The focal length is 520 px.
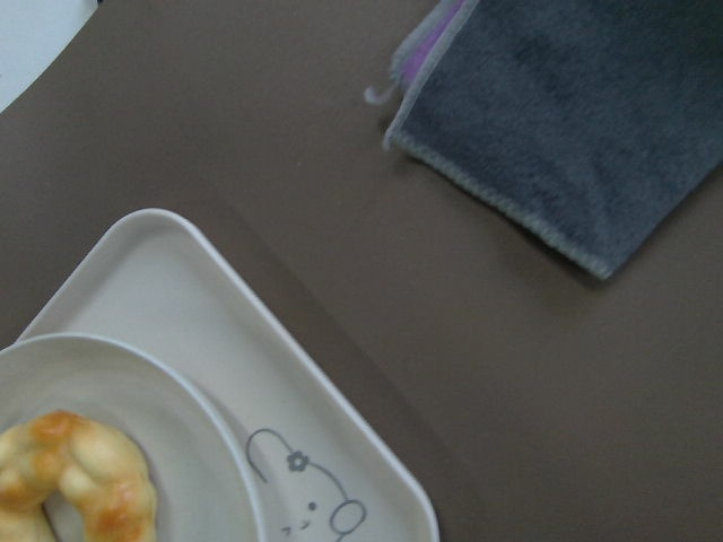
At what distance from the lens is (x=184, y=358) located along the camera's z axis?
11.03 inches

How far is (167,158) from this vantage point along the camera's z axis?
11.40 inches

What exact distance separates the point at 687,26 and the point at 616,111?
1.78 inches

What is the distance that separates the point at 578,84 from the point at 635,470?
169 millimetres

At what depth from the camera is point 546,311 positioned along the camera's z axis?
23.5cm

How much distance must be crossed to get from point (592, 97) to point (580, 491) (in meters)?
0.17

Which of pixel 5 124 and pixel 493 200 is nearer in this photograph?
pixel 493 200

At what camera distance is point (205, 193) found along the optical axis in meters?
0.28

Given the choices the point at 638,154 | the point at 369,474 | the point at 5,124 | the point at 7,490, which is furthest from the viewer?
the point at 5,124

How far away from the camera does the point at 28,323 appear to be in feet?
1.01

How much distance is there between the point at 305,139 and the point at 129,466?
0.19 m

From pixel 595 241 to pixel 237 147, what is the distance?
18.4 centimetres

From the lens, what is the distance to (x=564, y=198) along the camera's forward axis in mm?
230

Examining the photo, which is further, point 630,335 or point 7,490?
point 7,490

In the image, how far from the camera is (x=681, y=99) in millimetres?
220

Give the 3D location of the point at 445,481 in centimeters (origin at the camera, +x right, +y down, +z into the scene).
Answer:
(3.8, 9.9, 24.3)

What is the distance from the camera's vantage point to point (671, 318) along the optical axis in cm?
22.1

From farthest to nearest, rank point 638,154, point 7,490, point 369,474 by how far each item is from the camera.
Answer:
point 7,490, point 369,474, point 638,154

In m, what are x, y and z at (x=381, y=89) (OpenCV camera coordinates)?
(0.009, -0.090, 0.261)

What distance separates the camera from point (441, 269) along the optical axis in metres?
0.25

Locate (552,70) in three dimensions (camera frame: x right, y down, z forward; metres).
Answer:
(0.085, -0.089, 0.233)

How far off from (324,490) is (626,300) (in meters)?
0.17
